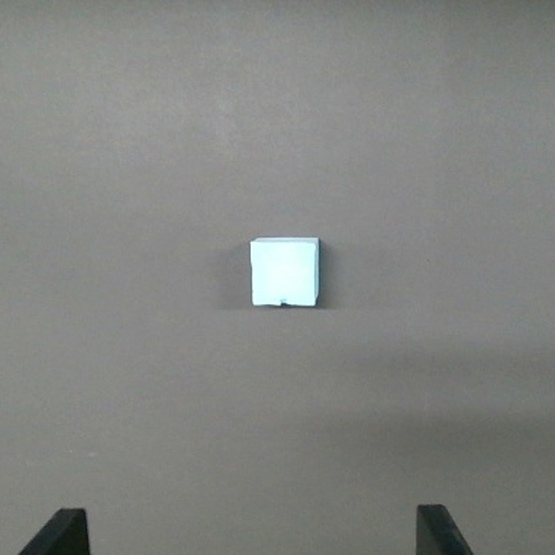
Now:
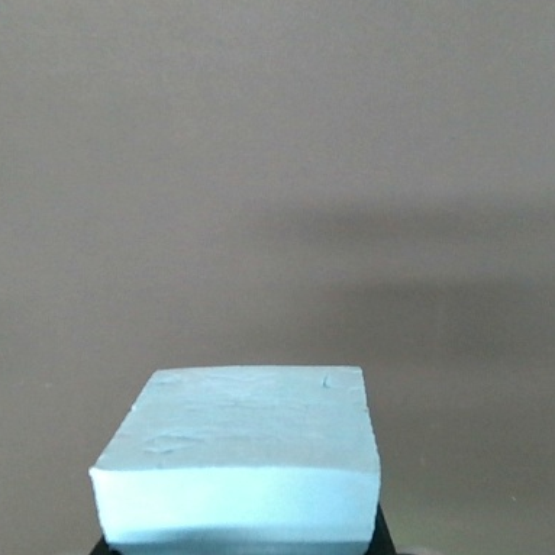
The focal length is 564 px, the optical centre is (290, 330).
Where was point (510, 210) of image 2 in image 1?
[484, 324]
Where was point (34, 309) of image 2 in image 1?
[89, 386]
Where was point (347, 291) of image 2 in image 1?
[347, 386]
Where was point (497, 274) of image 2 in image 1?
[476, 377]
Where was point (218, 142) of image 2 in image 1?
[247, 261]
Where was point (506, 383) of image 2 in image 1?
[489, 477]
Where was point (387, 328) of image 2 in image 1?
[381, 419]
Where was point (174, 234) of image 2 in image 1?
[208, 330]
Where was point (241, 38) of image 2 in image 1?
[269, 187]
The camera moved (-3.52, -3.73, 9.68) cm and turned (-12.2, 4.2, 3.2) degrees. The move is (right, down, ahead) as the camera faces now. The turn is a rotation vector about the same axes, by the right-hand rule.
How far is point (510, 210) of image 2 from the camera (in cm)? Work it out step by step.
Match in image 1: (484, 324)
Lens distortion: small
Without the rotation = (484, 324) rotated by (12.2, -4.2, -3.2) degrees = (439, 193)
Parallax in x = 439 - 510 = -71 px
Pixels from centre = 439 - 290 = 149 px
Depth = (focal length * move right - pixels from centre * move ahead) / parallax = (564 * (-3.52) - 149 * 9.68) / (-71) = (-1985.28 - 1442.32) / (-71) = -3427.6 / (-71) = 48.3 cm
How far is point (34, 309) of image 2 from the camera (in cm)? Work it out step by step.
Match in image 1: (89, 386)
Lens distortion: small
Without the rotation = (89, 386) rotated by (12.2, -4.2, -3.2) degrees = (41, 278)
Parallax in y = 278 - 309 = -31 px
Pixels from centre = 278 - 330 = -52 px
Depth = (focal length * move down - pixels from centre * move ahead) / parallax = (564 * (-3.73) - (-52) * 9.68) / (-31) = (-2103.72 - (-503.36)) / (-31) = -1600.36 / (-31) = 51.6 cm
